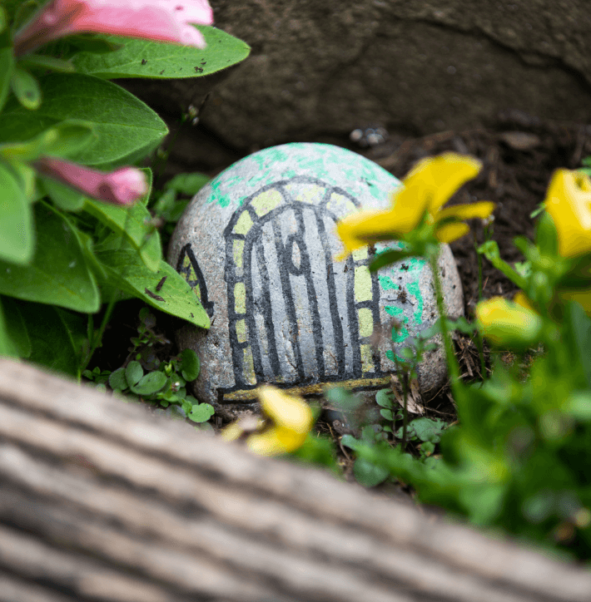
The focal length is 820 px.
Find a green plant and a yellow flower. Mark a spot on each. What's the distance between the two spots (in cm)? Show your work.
Green plant: at (156, 373), depth ≈ 32.2 cm
Yellow flower: at (420, 201), depth ≈ 22.7 cm
Gap across the image ≈ 10.6 cm
Depth gap = 32.2 - 22.7 = 9.5 cm
Total distance = √(gap across the image² + depth gap²) = √(10.6² + 9.5²) = 14.2 cm
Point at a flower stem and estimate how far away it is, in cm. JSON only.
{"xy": [444, 329], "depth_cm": 23.9}
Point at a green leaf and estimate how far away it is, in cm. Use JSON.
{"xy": [164, 57], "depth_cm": 31.4}
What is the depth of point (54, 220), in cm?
27.3
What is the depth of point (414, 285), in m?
0.330
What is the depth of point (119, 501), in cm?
21.0
